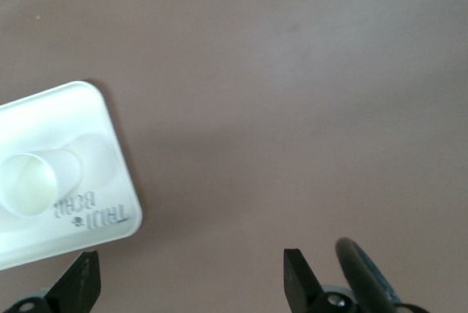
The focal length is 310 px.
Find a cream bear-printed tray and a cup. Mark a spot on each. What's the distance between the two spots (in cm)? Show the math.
Cream bear-printed tray: at (67, 116), depth ≈ 42.0 cm
Cup: at (35, 179), depth ≈ 40.5 cm
Gap across the image ≈ 9.0 cm
Depth gap = 42.0 - 40.5 = 1.5 cm
Total distance = √(gap across the image² + depth gap²) = √(9.0² + 1.5²) = 9.1 cm
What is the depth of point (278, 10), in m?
0.385
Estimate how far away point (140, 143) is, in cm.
42.1
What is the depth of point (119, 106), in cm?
41.6
